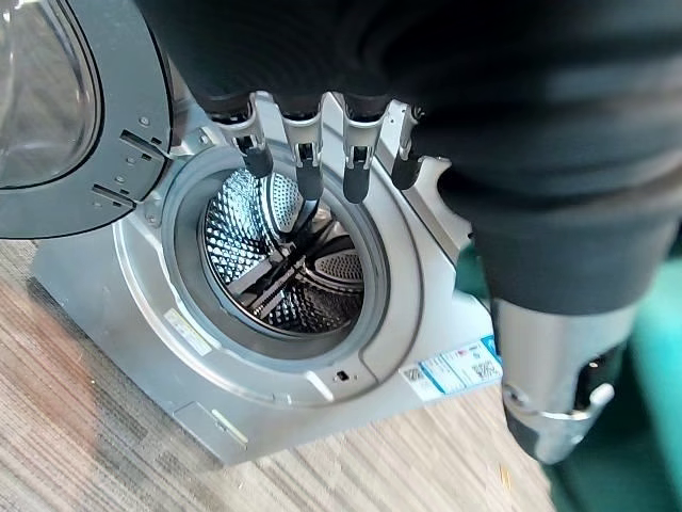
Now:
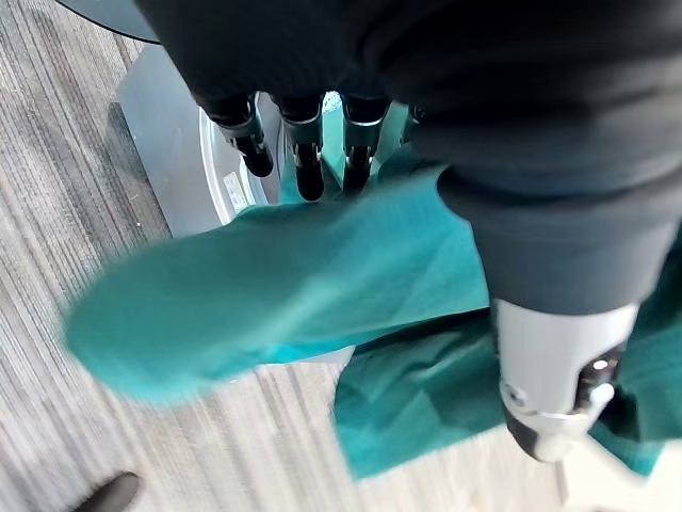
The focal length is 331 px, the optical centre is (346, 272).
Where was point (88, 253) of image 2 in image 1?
[55, 433]
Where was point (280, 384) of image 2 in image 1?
[286, 464]
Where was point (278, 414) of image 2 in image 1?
[295, 494]
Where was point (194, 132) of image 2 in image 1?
[120, 285]
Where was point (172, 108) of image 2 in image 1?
[92, 272]
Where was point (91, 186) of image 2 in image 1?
[33, 366]
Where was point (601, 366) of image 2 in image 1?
moved
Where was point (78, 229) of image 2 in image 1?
[36, 415]
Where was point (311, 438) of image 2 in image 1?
[335, 501]
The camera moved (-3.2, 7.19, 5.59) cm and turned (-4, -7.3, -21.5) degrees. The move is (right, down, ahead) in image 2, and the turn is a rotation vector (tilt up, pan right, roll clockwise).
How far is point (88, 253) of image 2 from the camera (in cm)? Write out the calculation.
In image 1: (55, 433)
Lens distortion: small
Without the rotation = (55, 433) rotated by (4, 7.3, 21.5) degrees = (98, 296)
Shift in y = 296 - 253 = 43 px
Pixels from centre = 296 - 272 = 24 px
Depth = (focal length * move down - pixels from centre * move ahead) / shift = (331 * 7.19 - 24 * 5.59) / 43 = (2379.89 - 134.16) / 43 = 2245.73 / 43 = 52.2 cm
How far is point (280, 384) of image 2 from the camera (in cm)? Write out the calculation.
In image 1: (286, 464)
Lens distortion: small
Without the rotation = (286, 464) rotated by (4, 7.3, 21.5) degrees = (271, 405)
Shift in y = 405 - 384 = 21 px
Pixels from centre = 405 - 272 = 133 px
Depth = (focal length * move down - pixels from centre * move ahead) / shift = (331 * 7.19 - 133 * 5.59) / 21 = (2379.89 - 743.47) / 21 = 1636.42 / 21 = 77.9 cm
